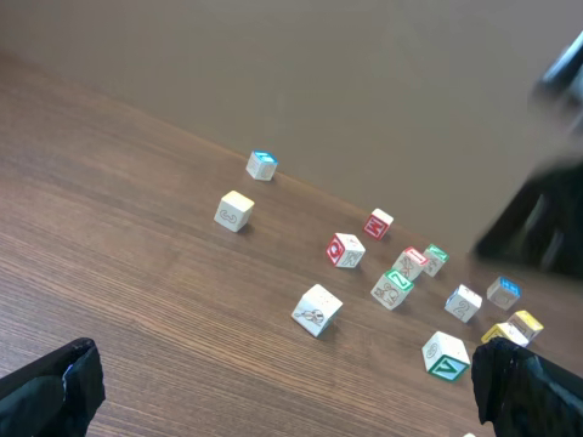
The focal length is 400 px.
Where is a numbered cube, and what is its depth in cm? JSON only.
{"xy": [446, 358], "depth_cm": 36.7}
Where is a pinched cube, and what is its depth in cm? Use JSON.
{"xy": [344, 249], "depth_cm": 45.1}
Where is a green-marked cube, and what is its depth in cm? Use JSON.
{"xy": [435, 254], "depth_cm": 54.0}
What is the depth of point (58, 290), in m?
0.281
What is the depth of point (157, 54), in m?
0.561
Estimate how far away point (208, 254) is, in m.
0.386
